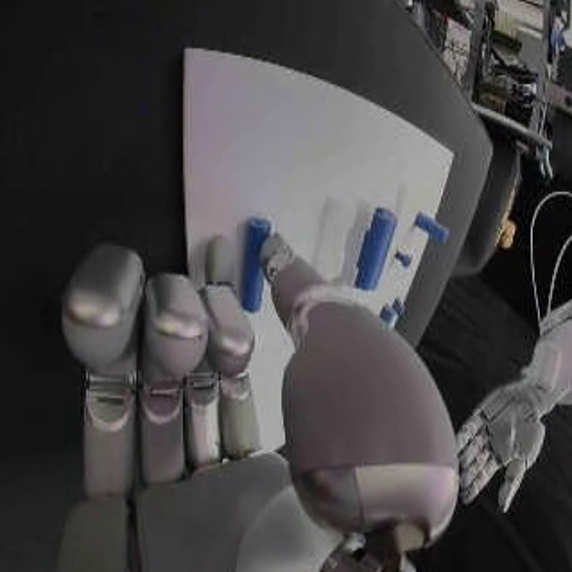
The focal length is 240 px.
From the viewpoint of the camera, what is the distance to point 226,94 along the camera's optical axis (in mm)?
107

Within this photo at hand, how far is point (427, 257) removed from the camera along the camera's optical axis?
416 mm

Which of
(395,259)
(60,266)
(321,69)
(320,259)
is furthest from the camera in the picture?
(395,259)

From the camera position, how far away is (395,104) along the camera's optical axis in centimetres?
18.8

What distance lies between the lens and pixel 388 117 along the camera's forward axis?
0.18m

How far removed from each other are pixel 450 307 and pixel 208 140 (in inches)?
89.24

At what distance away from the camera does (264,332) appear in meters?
0.20

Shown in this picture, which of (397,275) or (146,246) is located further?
(397,275)

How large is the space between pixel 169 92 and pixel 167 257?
7.2 centimetres

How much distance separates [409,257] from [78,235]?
31.7 cm

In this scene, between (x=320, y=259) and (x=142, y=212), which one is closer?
(x=142, y=212)

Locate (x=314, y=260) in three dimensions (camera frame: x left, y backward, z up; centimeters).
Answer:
(-2.4, -20.2, 1.7)

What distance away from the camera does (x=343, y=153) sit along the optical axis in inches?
6.73

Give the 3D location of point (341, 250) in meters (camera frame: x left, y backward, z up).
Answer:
(-0.051, -0.218, 0.027)

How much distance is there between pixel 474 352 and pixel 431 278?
1516mm

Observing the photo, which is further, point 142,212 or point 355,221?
point 355,221

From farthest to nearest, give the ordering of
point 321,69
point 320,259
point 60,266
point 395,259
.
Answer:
1. point 395,259
2. point 320,259
3. point 321,69
4. point 60,266

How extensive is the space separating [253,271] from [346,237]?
10.2 centimetres

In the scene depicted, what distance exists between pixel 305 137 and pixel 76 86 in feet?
0.42

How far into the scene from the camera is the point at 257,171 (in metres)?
0.14

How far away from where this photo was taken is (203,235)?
0.435ft

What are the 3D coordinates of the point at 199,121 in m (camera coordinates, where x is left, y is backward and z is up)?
(0.041, -0.105, 0.067)

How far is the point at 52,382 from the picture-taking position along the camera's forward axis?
0.10 m
